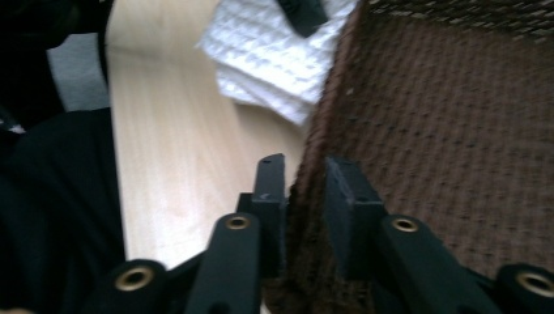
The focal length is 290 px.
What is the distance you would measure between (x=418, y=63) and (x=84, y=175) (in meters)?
0.377

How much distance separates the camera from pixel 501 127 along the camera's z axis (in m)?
0.246

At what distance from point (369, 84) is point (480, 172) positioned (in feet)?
0.377

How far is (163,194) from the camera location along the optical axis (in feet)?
0.767

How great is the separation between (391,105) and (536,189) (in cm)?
12.7

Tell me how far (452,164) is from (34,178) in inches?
16.24

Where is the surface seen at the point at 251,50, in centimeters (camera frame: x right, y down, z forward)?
(-1.7, -7.4, 19.7)

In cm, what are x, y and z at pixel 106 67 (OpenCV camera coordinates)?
(-19.4, -10.2, 32.1)

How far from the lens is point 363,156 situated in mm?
222

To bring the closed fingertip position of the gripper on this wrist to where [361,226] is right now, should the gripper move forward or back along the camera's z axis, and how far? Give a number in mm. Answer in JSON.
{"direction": "back", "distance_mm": 38}

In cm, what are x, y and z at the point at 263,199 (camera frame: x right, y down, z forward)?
(-0.4, 1.1, 7.6)

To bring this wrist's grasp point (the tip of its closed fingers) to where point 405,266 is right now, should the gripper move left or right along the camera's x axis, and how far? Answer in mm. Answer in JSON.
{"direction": "right", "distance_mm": 17}

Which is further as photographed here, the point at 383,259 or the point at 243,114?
the point at 243,114

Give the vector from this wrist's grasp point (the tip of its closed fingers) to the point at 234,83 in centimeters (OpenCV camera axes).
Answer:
(-4.2, -6.4, 10.9)

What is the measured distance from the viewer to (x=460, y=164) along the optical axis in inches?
8.95

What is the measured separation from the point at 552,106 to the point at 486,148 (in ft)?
0.252

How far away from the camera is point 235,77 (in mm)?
216

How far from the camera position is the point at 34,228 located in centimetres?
25.4

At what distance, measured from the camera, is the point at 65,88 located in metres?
1.180

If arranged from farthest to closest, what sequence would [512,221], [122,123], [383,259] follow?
[122,123]
[512,221]
[383,259]

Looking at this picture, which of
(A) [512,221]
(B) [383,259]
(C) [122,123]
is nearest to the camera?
(B) [383,259]

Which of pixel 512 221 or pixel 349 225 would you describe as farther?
pixel 512 221

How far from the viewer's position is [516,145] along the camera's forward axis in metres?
0.238

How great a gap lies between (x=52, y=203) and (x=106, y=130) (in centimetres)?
10.0

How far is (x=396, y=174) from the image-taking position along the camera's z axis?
21.8 cm

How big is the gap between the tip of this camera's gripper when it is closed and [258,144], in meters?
0.152

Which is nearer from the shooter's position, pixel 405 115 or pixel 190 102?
pixel 405 115
